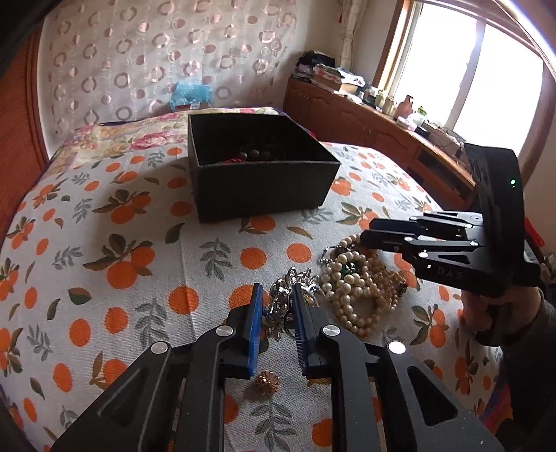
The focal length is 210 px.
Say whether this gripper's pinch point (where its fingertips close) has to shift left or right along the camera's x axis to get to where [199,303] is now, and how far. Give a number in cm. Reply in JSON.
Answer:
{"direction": "left", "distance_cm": 5.2}

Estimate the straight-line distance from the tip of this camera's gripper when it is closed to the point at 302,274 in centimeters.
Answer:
3.8

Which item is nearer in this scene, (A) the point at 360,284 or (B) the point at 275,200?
(A) the point at 360,284

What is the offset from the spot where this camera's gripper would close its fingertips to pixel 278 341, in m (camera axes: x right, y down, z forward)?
(0.001, 0.032, -0.005)

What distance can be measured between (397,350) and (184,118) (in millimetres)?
1338

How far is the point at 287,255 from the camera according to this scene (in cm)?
17.4

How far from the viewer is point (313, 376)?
0.064 metres

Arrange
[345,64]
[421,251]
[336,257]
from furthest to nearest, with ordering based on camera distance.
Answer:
[345,64] → [336,257] → [421,251]

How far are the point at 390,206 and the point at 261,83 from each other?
6.731 feet

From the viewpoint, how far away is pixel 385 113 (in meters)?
1.329

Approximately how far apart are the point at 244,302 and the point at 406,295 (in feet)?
0.486

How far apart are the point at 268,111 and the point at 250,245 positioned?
1378 mm

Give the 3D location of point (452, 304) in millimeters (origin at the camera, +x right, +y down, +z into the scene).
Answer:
(201, 78, 174)

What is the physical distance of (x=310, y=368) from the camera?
62mm

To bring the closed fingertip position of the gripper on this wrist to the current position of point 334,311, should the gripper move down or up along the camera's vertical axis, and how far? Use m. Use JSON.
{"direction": "down", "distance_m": 0.020}

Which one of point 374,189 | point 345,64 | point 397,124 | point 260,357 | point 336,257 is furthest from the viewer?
point 345,64

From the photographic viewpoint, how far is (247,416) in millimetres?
89

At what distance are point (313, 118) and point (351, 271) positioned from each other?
1.915 meters

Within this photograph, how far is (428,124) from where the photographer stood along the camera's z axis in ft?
3.751

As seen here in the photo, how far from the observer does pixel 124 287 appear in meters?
0.121

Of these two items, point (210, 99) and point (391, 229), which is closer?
point (391, 229)

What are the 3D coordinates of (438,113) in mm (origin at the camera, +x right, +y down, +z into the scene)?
(1312, -1007, 1147)

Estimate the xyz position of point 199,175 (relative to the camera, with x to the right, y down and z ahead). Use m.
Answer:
(-0.054, -0.043, 0.137)

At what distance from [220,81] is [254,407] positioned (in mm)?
2152

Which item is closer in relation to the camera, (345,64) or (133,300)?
(133,300)

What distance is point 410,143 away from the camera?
1040 mm

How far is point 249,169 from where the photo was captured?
152mm
